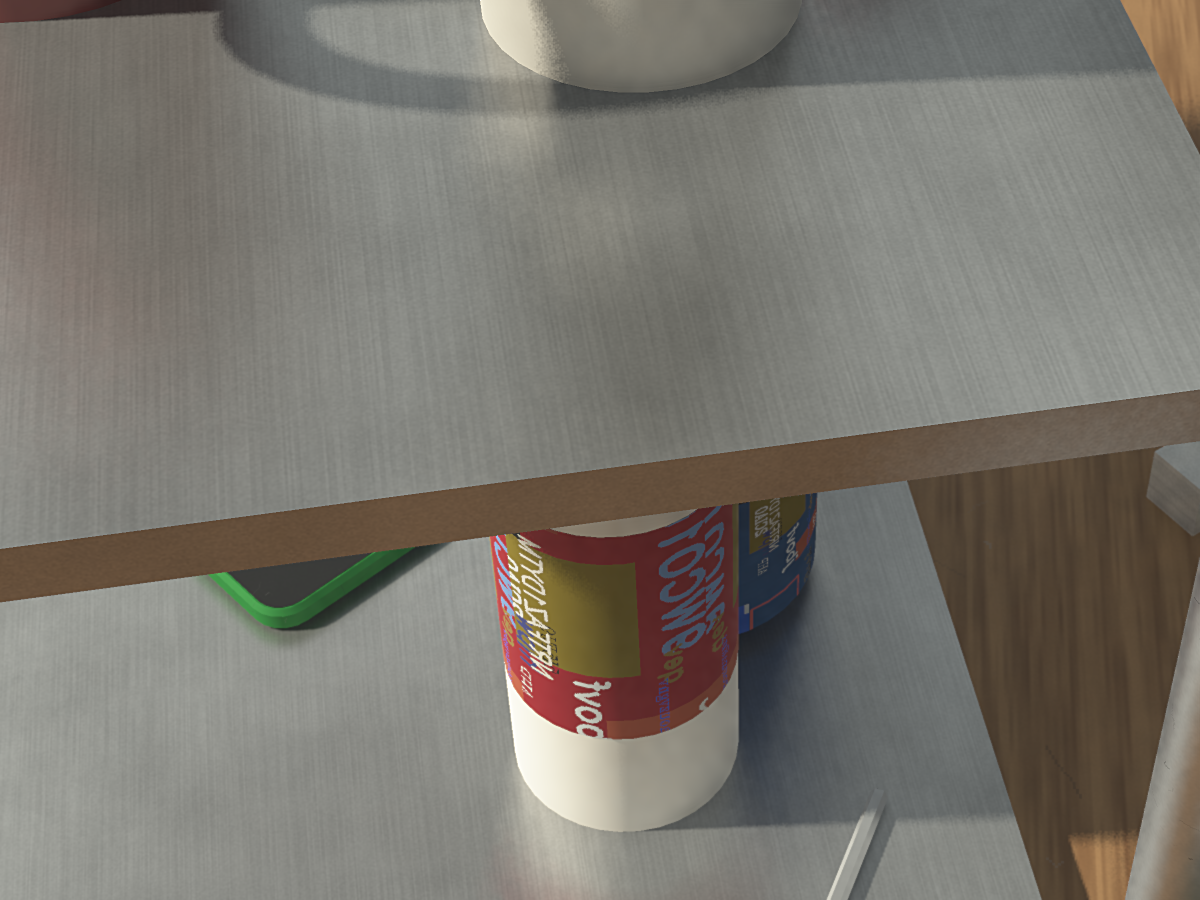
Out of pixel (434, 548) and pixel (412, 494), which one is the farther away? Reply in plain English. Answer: Between pixel (434, 548) and pixel (412, 494), the greater distance from the camera belongs to pixel (434, 548).
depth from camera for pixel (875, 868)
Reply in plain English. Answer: The range from the camera to pixel (875, 868) is 22.9 inches.
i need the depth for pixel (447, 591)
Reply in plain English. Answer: In this image, the depth of pixel (447, 591) is roughly 25.7 inches.
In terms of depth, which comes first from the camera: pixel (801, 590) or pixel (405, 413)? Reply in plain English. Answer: Of pixel (801, 590) and pixel (405, 413), the one in front from the camera's view is pixel (405, 413).
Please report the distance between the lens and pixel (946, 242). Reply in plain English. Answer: Pixel (946, 242) has a depth from the camera of 14.7 inches.
